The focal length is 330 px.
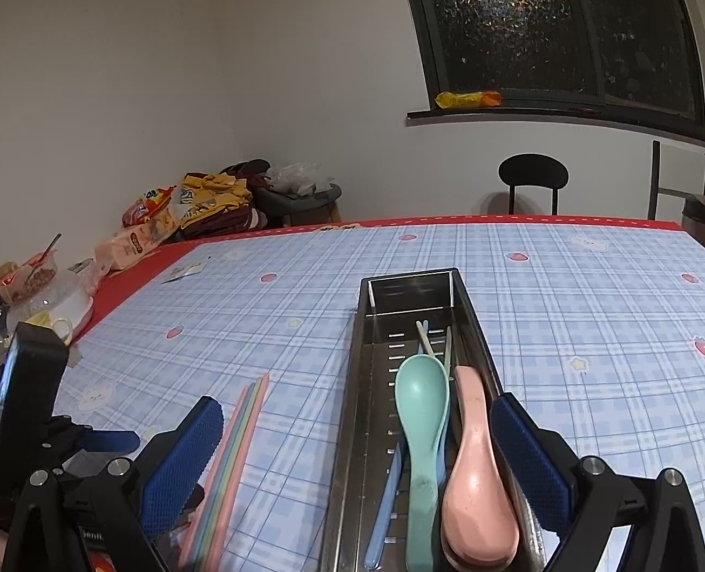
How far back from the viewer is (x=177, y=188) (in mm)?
1049

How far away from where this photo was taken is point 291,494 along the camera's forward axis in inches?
7.14

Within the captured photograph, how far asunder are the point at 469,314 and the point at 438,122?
112.6cm

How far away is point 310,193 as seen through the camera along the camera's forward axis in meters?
1.17

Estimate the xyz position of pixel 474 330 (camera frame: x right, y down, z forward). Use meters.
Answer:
(0.090, 0.033, 0.234)

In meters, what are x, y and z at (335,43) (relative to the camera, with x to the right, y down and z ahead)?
(-0.069, -0.984, 1.079)

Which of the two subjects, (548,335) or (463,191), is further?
(463,191)

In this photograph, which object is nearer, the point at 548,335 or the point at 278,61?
the point at 548,335

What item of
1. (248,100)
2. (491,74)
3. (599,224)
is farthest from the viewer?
(248,100)

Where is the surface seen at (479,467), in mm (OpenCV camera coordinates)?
(66, 93, 145)

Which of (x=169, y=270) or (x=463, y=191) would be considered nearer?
(x=169, y=270)

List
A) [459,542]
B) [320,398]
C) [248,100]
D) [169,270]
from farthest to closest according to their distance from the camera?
[248,100]
[169,270]
[320,398]
[459,542]

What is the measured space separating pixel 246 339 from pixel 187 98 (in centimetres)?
119.5

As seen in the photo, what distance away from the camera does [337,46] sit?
108.6cm

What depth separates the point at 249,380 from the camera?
0.957 feet

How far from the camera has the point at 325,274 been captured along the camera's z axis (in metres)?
0.46

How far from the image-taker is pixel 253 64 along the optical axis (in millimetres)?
1191

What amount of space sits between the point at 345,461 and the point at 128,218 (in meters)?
0.96

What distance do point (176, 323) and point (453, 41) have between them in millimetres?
1376

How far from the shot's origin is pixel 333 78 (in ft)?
3.80

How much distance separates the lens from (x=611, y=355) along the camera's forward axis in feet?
0.73

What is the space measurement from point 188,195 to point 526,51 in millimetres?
1436

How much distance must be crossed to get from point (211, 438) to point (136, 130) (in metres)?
1.17
